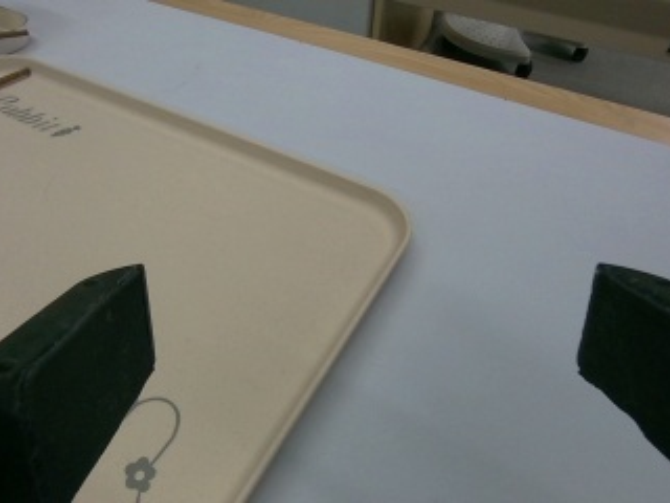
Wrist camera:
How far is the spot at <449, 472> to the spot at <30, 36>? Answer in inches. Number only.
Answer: 19.7
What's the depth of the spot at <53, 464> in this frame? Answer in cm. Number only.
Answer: 6.0
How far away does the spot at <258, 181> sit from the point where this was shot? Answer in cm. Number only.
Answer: 28.4
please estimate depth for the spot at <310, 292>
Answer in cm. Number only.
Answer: 22.8
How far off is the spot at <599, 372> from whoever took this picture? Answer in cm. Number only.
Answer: 9.2
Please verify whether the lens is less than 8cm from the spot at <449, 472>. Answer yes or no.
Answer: No.
